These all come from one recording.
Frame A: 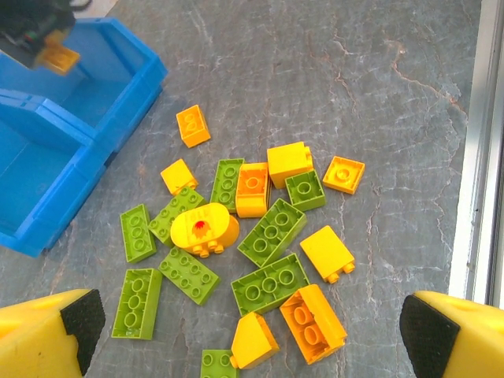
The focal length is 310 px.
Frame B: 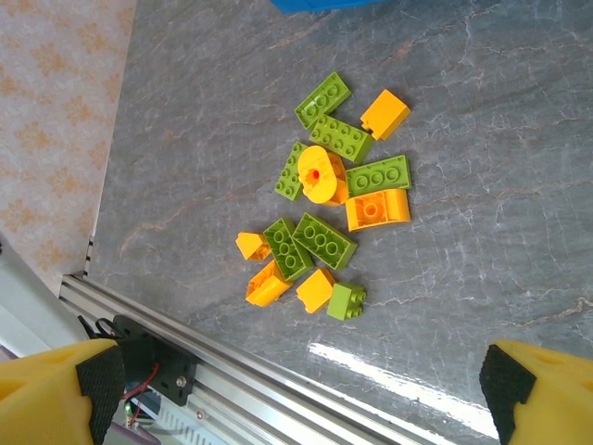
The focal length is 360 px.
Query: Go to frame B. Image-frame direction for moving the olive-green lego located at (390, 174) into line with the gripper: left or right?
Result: left
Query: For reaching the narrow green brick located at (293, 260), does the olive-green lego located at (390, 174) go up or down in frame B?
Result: down
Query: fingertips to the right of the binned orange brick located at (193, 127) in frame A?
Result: Yes
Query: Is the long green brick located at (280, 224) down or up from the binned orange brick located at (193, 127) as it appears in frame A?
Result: down
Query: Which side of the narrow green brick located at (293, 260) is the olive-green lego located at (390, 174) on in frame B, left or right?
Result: right
